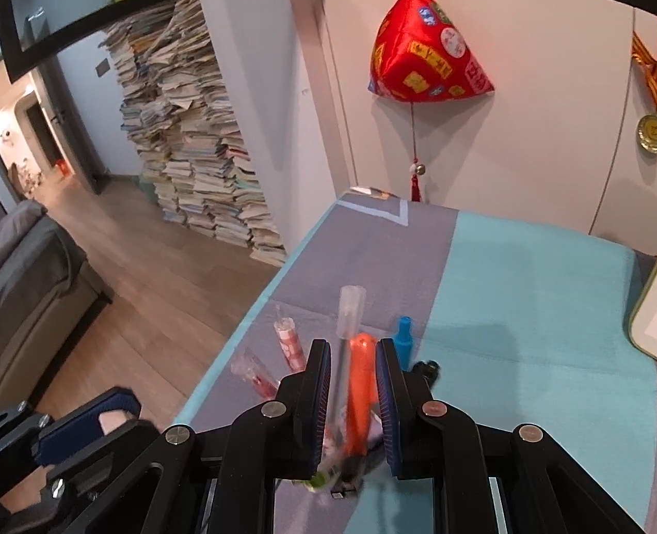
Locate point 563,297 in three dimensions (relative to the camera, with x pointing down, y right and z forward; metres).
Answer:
(0.031, 0.236, 0.257)

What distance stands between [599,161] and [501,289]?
350mm

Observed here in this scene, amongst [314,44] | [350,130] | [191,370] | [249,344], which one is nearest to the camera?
[249,344]

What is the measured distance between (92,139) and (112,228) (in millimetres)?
1358

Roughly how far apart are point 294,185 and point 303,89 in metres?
0.249

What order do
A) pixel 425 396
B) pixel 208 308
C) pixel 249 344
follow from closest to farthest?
pixel 425 396 → pixel 249 344 → pixel 208 308

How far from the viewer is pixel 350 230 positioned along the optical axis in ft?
1.290

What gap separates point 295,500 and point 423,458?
0.622 ft

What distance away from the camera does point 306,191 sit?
722mm

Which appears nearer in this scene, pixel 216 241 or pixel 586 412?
pixel 586 412

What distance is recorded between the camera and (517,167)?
1.550 ft

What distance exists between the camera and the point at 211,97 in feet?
2.482

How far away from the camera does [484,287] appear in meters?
0.292

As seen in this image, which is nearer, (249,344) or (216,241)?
(249,344)

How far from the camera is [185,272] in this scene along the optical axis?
4.099 feet

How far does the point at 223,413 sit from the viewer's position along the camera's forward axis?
257 millimetres

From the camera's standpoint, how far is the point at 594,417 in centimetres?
17.1

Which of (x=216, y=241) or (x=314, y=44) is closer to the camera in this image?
(x=314, y=44)

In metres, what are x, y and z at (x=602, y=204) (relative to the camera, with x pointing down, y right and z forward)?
(-0.114, 0.493, 0.409)

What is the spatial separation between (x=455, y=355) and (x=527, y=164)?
40.5 centimetres

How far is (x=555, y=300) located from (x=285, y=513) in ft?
1.018

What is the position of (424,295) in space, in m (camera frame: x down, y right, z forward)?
(0.028, 0.094, 0.303)

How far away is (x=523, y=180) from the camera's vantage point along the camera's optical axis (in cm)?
48.2
